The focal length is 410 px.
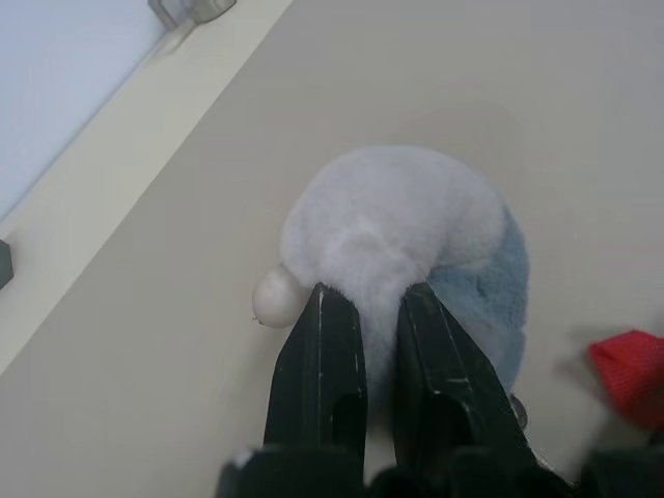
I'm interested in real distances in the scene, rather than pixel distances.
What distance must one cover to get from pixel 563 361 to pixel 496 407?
0.297 ft

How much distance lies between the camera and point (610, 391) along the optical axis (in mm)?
122

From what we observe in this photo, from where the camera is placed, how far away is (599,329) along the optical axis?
5.27 inches

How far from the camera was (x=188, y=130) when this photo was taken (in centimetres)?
38.5

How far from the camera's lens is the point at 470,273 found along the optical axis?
0.104 metres

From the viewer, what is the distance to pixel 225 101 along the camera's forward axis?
368 mm

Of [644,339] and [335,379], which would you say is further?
[644,339]

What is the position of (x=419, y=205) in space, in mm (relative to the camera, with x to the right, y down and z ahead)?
(21, -10, 93)

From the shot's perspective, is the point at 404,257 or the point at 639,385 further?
the point at 639,385

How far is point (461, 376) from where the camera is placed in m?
0.064

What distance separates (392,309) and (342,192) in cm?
3.3

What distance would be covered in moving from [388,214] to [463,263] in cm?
2.9

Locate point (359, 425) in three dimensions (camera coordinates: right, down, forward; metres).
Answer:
(0.005, 0.028, 0.065)

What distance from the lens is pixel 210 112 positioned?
1.208ft

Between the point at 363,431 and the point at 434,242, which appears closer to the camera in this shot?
the point at 363,431

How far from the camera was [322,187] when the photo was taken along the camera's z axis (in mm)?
99

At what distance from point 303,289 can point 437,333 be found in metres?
0.037

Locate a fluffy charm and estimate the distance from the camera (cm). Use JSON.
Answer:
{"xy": [399, 233], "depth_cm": 8.5}
